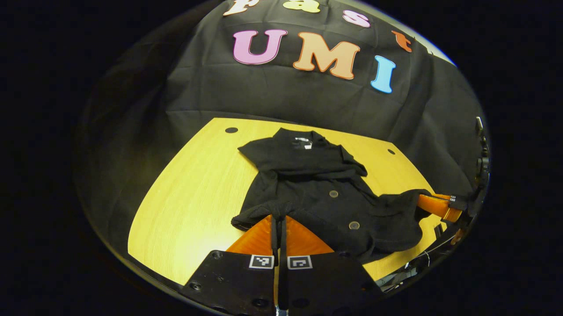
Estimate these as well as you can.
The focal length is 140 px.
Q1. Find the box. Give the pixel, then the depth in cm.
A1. No box in view.

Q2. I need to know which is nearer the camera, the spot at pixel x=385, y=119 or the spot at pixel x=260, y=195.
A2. The spot at pixel x=260, y=195.

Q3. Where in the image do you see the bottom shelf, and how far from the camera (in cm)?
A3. Can't see any bottom shelf.

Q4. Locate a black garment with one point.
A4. x=316, y=184

